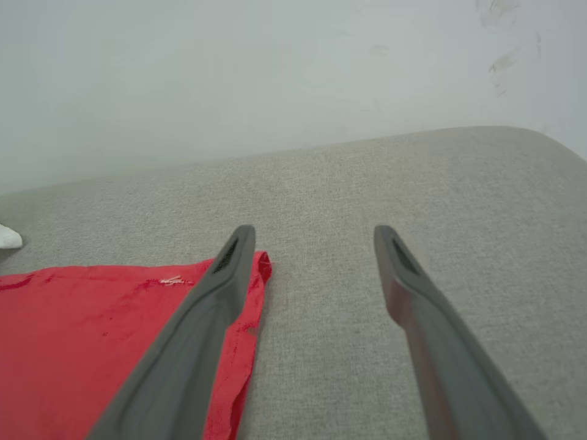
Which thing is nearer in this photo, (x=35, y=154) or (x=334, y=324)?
(x=334, y=324)

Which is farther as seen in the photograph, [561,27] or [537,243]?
[561,27]

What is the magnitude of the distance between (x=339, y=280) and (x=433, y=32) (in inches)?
17.39

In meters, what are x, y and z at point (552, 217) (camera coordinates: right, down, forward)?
(0.217, -0.002, 0.233)

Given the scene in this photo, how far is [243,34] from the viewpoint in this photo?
0.46 metres

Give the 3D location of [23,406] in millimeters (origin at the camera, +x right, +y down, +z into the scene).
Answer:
(-174, 121, 192)

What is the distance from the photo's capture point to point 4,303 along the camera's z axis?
258 millimetres

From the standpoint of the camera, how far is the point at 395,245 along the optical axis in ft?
0.31

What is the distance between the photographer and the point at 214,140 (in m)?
0.58

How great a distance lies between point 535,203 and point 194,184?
350 mm

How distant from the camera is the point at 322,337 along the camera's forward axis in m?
0.19

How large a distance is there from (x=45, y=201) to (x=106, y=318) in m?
0.28

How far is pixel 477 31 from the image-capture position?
0.43 m

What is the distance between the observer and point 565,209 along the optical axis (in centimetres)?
23.8

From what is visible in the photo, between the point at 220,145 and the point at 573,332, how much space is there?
56.3cm

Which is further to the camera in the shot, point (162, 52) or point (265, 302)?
point (162, 52)

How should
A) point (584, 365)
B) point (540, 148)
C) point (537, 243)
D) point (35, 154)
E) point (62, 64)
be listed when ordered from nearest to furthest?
point (584, 365) → point (537, 243) → point (540, 148) → point (62, 64) → point (35, 154)

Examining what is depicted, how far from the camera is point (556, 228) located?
0.23 meters

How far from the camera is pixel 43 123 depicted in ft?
1.86

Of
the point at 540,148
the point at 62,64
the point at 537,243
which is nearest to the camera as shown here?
the point at 537,243

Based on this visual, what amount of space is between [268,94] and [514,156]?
382 mm

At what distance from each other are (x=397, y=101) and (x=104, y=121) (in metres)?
0.53

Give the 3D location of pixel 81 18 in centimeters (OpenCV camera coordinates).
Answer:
(-31.9, -30.4, 44.6)
